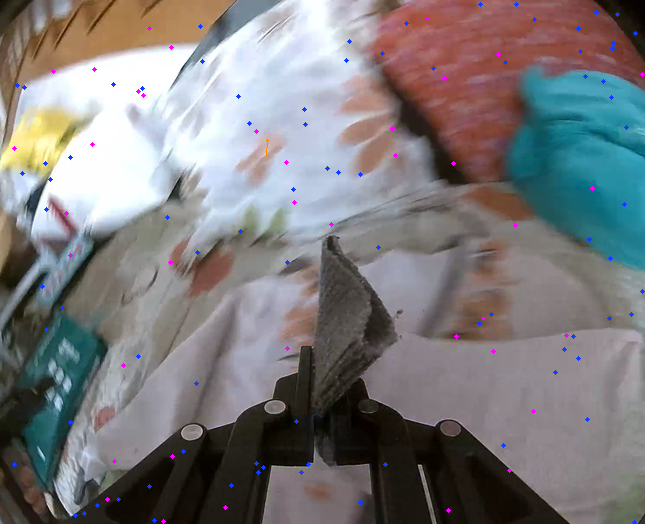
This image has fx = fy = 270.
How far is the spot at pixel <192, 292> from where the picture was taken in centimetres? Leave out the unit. 37.0
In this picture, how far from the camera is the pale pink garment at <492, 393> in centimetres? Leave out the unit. 15.1
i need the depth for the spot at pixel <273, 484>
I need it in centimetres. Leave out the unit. 15.5
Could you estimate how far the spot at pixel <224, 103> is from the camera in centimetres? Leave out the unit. 33.2
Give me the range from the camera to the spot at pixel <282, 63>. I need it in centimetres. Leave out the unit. 27.8
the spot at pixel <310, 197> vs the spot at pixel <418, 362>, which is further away spot at pixel <310, 197>
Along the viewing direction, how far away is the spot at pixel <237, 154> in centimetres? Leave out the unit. 35.9
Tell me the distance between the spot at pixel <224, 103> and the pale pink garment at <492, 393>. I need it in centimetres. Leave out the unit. 47.0
